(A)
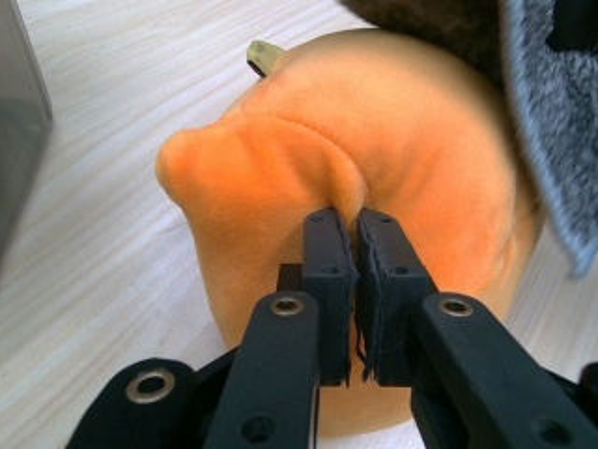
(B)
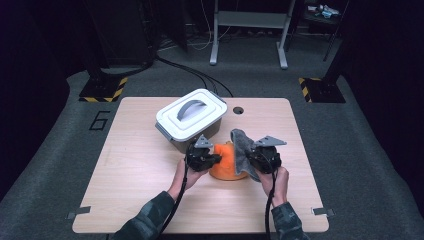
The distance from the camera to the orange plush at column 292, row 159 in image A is 103 millimetres.
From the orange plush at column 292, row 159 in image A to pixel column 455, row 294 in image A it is 51 millimetres.
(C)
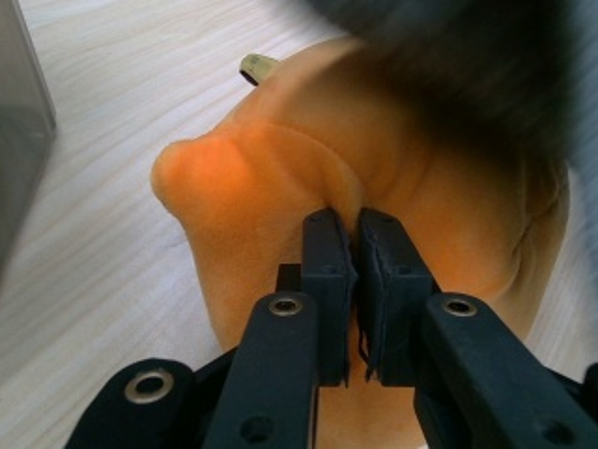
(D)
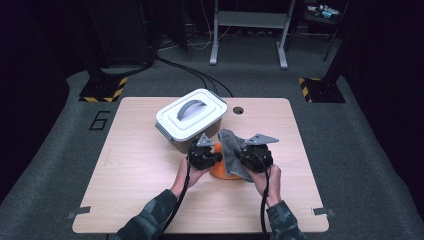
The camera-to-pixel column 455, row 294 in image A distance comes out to 75 millimetres.
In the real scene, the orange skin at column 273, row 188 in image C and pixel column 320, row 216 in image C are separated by 16 millimetres, point to point.
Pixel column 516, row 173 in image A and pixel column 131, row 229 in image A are 164 millimetres apart.
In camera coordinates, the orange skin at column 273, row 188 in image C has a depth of 118 millimetres.
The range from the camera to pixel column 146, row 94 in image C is 240 millimetres.
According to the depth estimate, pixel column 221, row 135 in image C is 127 millimetres from the camera.
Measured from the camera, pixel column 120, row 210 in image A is 199 millimetres away.
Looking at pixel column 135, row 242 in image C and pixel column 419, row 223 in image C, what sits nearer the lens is pixel column 419, row 223 in image C.
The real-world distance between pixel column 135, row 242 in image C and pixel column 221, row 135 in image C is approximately 85 millimetres.
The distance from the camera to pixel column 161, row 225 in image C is 193 millimetres.
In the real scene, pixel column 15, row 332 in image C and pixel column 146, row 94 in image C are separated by 144 millimetres, point to point.
